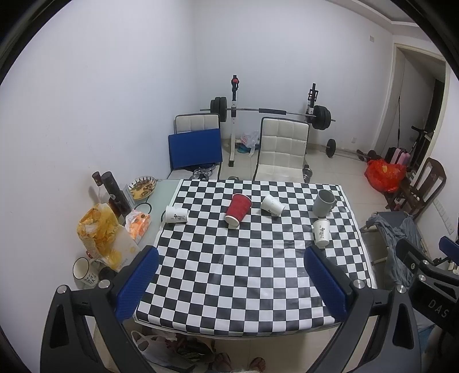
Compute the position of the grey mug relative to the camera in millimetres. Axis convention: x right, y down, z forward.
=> [385, 34, 665]
